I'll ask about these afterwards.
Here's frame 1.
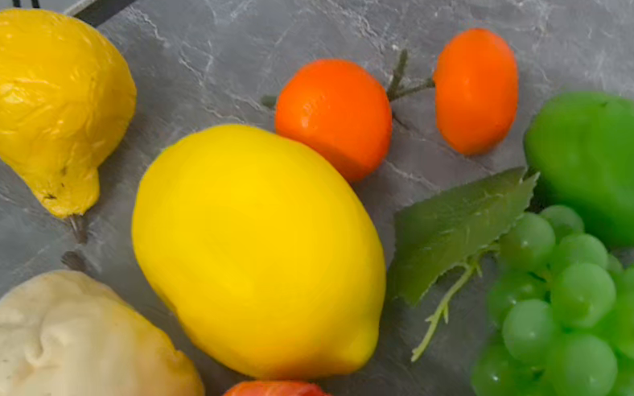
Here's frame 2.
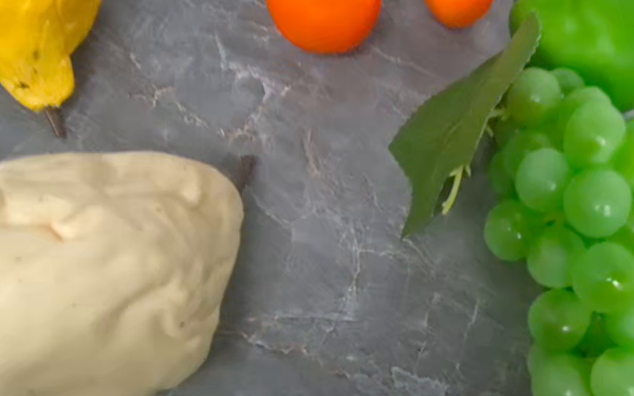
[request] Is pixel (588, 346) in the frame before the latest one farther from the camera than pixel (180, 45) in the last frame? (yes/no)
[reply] No
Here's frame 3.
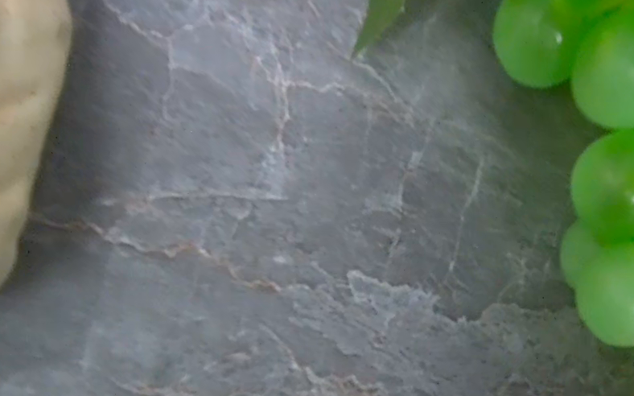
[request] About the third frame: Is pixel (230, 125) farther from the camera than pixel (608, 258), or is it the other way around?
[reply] Pixel (230, 125)
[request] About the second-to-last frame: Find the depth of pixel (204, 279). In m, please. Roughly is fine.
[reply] ~0.16 m
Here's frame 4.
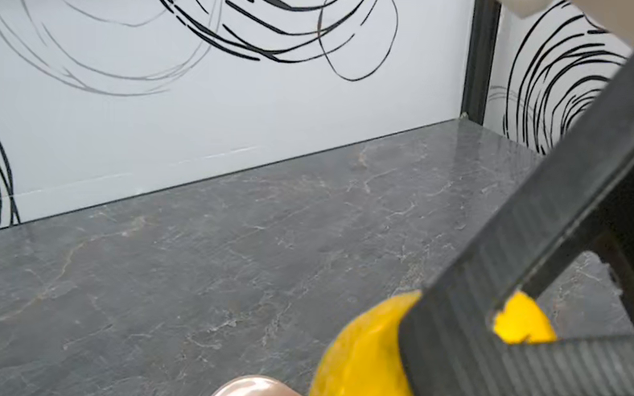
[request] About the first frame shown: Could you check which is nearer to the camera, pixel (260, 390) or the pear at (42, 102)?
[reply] Pixel (260, 390)
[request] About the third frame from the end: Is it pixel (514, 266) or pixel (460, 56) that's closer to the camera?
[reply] Pixel (514, 266)
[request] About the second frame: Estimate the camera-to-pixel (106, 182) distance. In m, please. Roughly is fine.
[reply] ~0.15 m
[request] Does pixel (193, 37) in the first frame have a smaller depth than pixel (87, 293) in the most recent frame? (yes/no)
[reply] Yes
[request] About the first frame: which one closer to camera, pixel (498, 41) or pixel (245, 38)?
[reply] Pixel (498, 41)
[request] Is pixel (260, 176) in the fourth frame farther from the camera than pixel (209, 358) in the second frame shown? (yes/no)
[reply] Yes
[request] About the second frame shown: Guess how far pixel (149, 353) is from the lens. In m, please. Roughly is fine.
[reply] ~0.14 m
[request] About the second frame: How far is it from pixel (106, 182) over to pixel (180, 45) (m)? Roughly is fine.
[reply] ~0.10 m
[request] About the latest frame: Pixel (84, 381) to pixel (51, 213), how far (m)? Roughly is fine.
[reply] ~0.27 m
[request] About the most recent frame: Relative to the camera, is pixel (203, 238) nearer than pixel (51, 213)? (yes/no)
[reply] Yes
